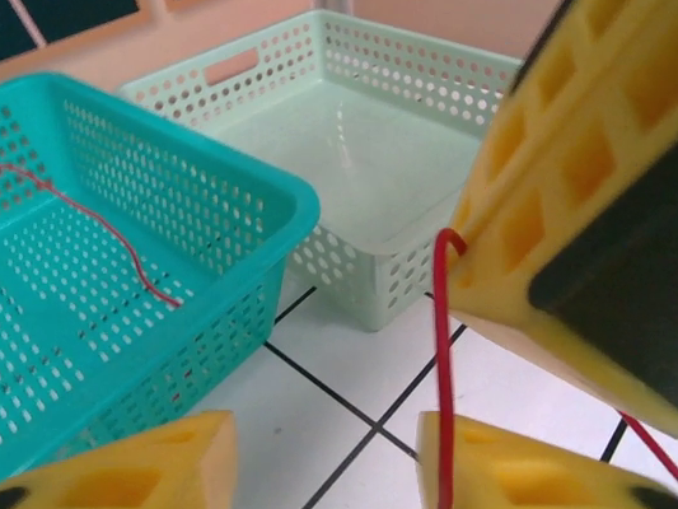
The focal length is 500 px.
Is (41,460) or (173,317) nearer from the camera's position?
(41,460)

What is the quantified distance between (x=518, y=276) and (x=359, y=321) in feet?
0.903

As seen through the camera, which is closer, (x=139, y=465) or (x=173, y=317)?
(x=139, y=465)

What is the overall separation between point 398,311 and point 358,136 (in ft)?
0.766

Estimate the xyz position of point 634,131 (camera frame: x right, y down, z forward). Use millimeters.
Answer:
(28, -12, 48)

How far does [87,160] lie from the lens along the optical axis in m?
0.430

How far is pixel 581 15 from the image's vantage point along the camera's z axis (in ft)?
0.222

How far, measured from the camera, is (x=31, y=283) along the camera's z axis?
1.249 ft

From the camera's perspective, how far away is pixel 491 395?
0.291m

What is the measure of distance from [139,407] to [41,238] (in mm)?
259

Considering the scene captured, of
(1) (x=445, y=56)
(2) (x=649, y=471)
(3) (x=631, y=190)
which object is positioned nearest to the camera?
(3) (x=631, y=190)

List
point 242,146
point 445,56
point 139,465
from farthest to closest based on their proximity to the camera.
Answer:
point 242,146 > point 445,56 > point 139,465

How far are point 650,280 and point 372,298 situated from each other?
257 millimetres

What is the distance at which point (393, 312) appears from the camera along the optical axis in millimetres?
327

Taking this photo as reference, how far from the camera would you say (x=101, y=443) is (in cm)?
22.5

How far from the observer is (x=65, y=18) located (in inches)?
18.25

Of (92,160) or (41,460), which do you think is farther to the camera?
(92,160)

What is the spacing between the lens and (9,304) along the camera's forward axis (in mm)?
365

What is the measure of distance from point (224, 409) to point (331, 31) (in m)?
0.433

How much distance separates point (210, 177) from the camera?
0.315 meters

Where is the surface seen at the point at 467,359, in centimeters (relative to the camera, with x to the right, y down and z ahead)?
(7.8, 6.4, 30.9)

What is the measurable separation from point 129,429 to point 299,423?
0.092m

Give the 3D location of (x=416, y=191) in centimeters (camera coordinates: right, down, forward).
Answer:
(6.6, -5.4, 43.3)
